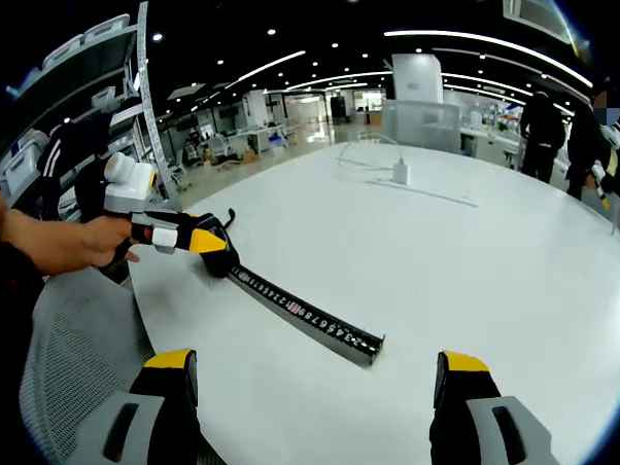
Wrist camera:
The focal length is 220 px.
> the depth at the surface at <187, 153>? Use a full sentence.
The surface at <187, 153> appears at a camera distance of 4.399 meters.
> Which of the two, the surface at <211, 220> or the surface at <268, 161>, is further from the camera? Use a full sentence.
Out of the surface at <211, 220> and the surface at <268, 161>, the one further from the camera is the surface at <268, 161>.
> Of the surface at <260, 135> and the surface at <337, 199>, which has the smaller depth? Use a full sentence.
The surface at <260, 135> and the surface at <337, 199> differ in depth, and the closer of them is the surface at <337, 199>.
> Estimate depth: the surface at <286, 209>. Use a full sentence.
From the lens, the surface at <286, 209> is about 0.460 meters away.
